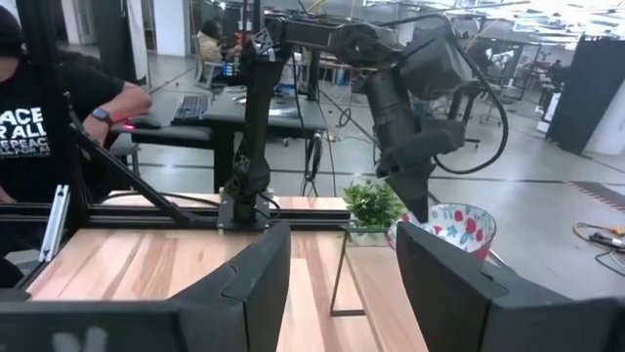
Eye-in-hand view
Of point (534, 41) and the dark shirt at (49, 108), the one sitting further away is point (534, 41).
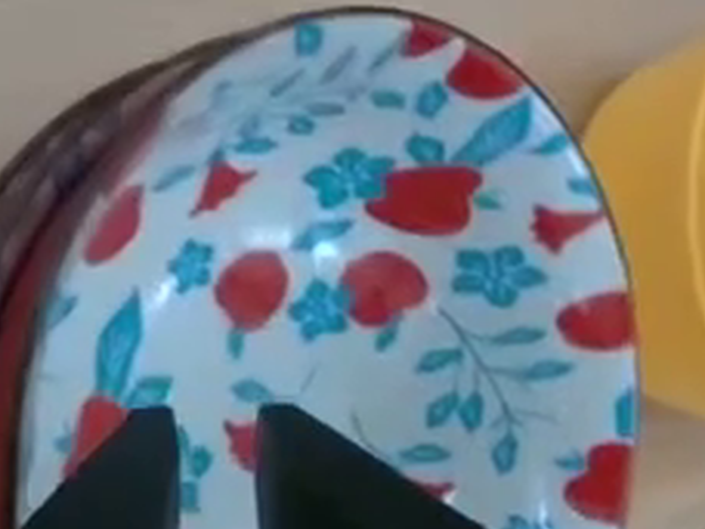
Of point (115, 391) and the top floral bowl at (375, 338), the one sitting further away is the top floral bowl at (375, 338).
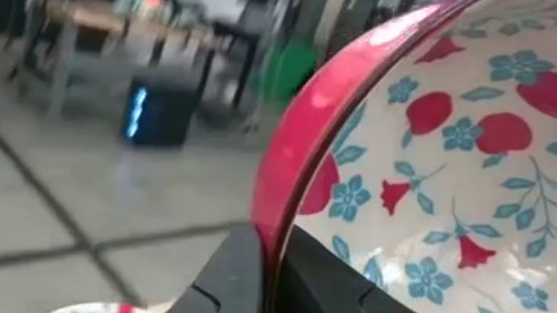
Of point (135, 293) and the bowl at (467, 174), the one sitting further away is point (135, 293).
